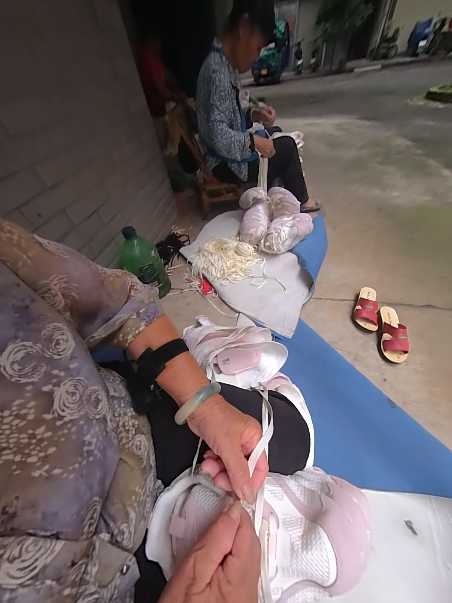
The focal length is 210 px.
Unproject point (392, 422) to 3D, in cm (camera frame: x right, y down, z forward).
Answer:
(44.7, 32.5, 55.6)

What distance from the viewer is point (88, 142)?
2.715 ft

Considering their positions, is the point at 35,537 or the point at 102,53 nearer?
the point at 35,537

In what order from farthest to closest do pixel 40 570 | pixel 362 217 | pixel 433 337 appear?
pixel 362 217 → pixel 433 337 → pixel 40 570

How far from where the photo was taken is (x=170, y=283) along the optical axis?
1084mm

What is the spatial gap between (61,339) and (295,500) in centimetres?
32.3

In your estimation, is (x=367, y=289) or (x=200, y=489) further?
(x=367, y=289)

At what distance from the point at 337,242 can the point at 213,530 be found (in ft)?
4.39

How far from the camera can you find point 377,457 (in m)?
0.54

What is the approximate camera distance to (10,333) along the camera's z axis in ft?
0.49

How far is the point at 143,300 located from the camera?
0.28 meters

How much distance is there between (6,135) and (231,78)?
83.5 cm

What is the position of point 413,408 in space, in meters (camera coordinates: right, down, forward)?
(0.591, 0.339, 0.655)

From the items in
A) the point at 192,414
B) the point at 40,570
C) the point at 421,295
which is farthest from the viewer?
the point at 421,295

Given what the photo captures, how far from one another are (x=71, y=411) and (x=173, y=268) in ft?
3.32

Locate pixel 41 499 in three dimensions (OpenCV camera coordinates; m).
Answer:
(-0.129, 0.139, 0.146)

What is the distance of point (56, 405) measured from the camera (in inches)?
6.60

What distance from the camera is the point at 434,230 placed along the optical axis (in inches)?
46.50

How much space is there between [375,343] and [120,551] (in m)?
0.89

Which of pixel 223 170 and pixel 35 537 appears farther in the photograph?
pixel 223 170

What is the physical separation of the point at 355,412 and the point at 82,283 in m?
0.74

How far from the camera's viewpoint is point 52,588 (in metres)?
0.14

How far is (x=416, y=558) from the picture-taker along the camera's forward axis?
0.47 meters
